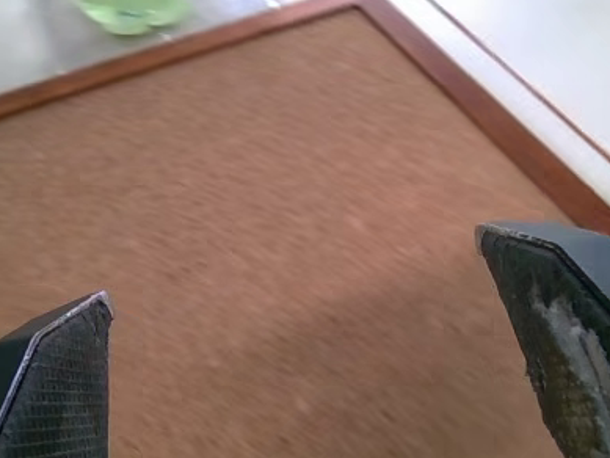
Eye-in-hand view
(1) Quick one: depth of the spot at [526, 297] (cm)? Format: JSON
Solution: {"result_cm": 9.0}
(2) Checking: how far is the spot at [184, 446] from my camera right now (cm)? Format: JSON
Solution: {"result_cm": 20.7}
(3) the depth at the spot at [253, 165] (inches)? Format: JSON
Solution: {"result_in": 11.7}
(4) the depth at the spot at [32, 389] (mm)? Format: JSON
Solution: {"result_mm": 68}
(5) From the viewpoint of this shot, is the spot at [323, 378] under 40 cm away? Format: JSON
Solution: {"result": true}
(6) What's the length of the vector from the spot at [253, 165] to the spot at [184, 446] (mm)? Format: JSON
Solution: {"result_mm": 140}
